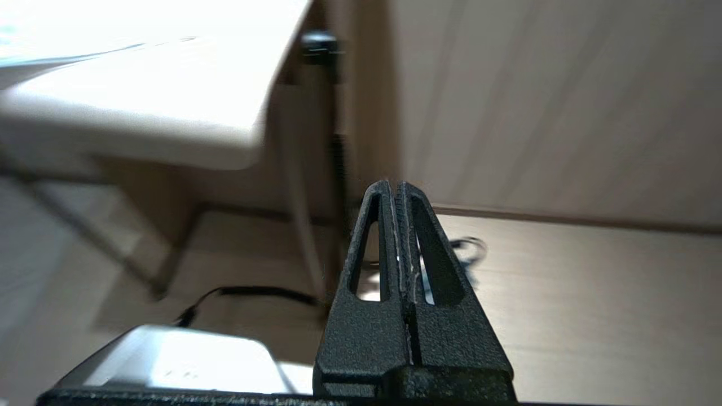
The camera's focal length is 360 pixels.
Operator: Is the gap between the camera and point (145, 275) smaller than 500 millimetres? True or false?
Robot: False
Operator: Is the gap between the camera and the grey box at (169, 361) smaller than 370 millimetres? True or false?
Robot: False
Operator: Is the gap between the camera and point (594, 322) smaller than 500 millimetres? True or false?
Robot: False
